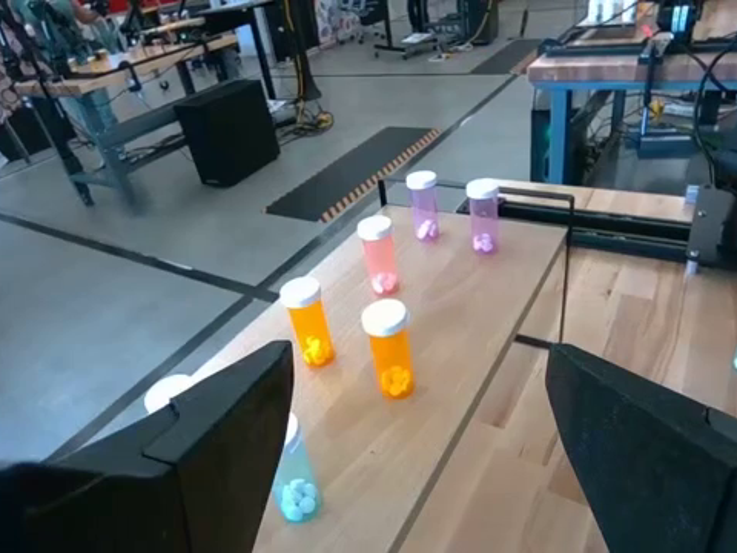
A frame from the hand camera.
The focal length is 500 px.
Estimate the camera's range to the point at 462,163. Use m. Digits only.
3.12
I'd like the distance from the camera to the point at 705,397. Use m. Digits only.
0.45
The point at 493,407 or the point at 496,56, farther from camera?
point at 496,56
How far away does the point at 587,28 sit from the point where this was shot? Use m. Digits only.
1.82
